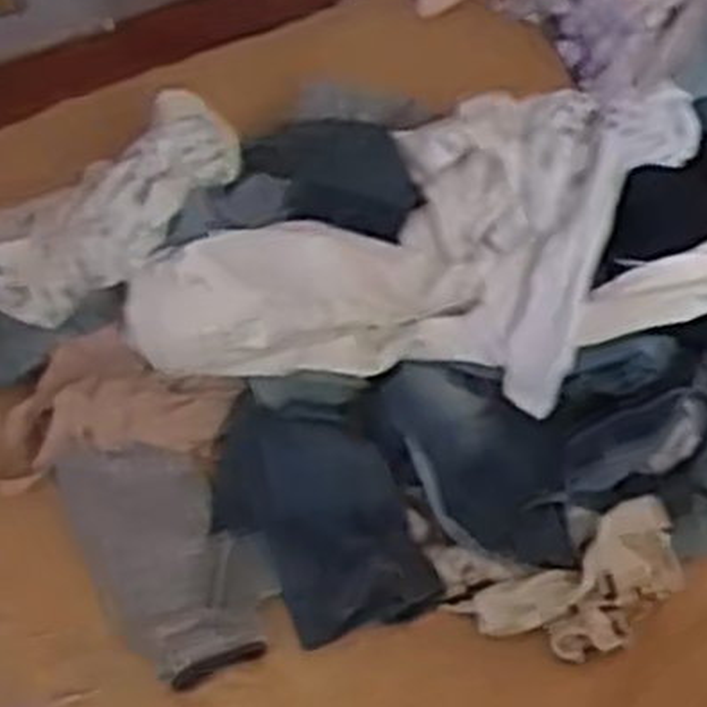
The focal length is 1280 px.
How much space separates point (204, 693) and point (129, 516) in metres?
0.237

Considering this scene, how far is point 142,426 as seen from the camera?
1.570 m

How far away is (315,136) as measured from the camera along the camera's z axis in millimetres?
1656

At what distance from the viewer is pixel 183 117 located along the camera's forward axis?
5.672ft

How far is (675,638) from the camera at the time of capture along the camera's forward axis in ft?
4.282

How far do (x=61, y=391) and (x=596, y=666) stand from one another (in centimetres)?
70.9

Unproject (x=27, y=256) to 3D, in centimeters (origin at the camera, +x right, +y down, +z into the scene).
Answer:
(-39.8, -12.0, 167.1)

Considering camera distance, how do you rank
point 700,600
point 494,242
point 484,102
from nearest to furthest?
point 700,600 → point 494,242 → point 484,102

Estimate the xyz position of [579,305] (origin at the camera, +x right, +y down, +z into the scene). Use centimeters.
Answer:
(25.4, -5.4, 142.6)

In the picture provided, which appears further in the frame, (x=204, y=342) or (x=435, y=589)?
(x=204, y=342)

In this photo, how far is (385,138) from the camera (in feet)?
5.476

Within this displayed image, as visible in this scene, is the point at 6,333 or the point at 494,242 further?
the point at 6,333

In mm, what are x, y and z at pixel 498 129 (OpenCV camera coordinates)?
(184, -283, 1617)

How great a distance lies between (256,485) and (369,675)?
257 millimetres

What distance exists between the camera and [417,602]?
1376 millimetres

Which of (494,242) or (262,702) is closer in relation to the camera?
(262,702)

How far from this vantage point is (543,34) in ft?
6.852

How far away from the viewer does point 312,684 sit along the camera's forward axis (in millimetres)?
1366

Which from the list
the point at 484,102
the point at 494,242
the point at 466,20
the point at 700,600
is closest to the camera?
the point at 700,600

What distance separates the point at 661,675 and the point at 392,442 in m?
0.389

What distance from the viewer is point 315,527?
1.418m

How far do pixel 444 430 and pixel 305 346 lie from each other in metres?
0.191

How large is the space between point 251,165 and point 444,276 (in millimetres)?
346
